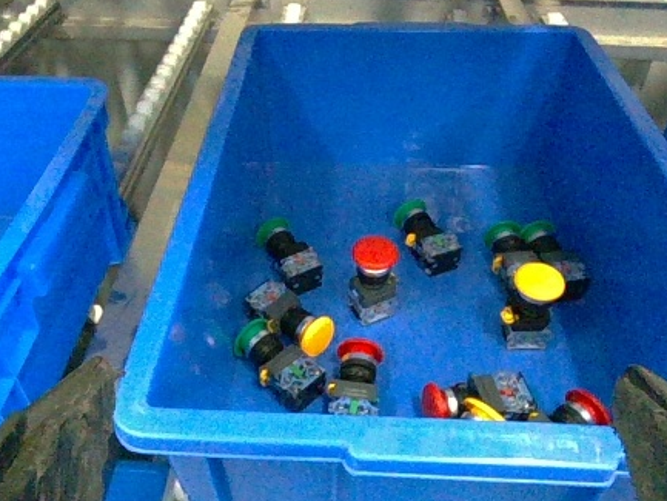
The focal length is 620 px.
<question>Is the red button at (373,253) or pixel (549,228) the nearer one?</question>
<answer>Out of the red button at (373,253) and pixel (549,228), closest to the camera is the red button at (373,253).</answer>
<question>distance the red button at (373,253) and the yellow button at (538,284)</question>
<answer>The distance of the red button at (373,253) from the yellow button at (538,284) is about 138 mm.</answer>
<question>pixel (498,3) vs the yellow button at (538,284), which is further away</question>
<answer>Checking pixel (498,3) against the yellow button at (538,284), the farther from the camera turns out to be pixel (498,3).</answer>
